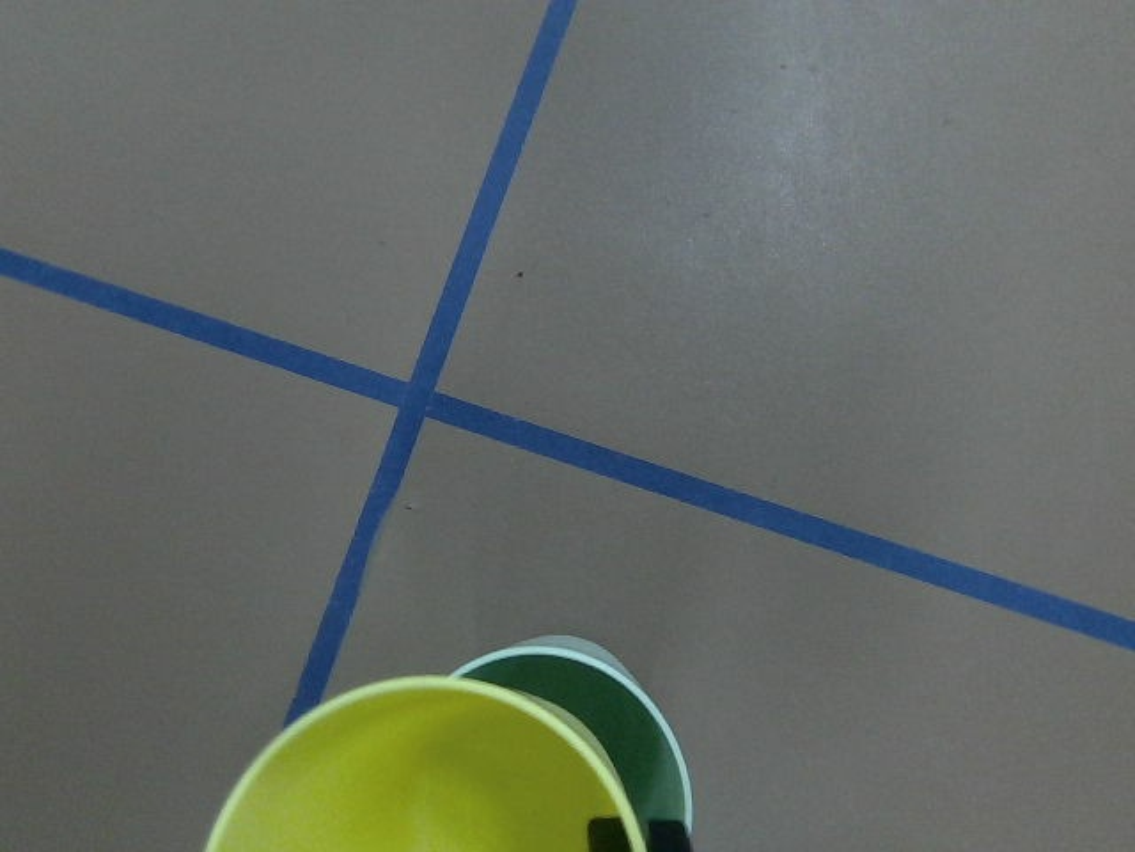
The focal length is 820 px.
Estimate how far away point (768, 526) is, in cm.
30.0
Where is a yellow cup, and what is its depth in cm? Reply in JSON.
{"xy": [415, 764], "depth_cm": 20.3}
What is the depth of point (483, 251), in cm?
31.1
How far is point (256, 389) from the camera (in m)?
0.306
